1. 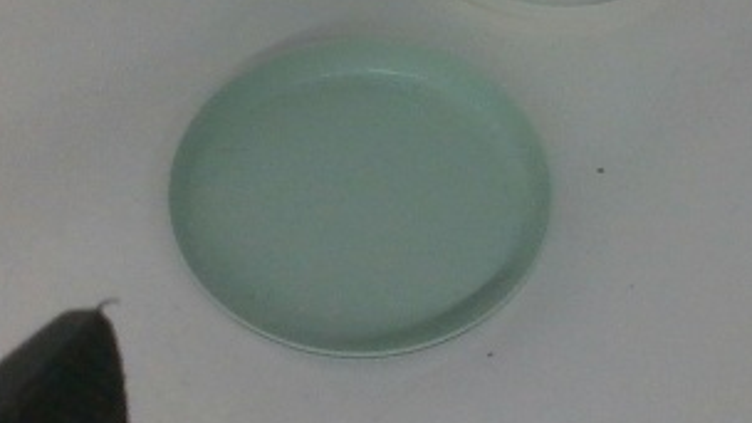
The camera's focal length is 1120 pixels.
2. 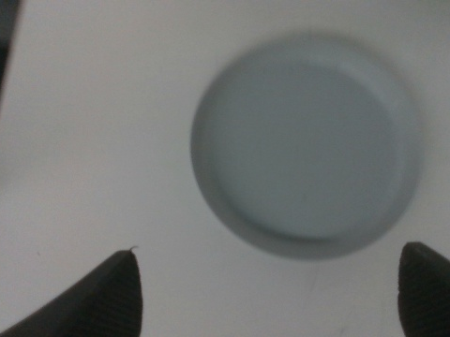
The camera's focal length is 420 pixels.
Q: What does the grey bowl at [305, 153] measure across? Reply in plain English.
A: The real width of the grey bowl at [305, 153] is roughly 18.6 cm.
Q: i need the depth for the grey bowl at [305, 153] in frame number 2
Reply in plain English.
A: The grey bowl at [305, 153] in frame number 2 appears at a camera distance of 34.0 cm.
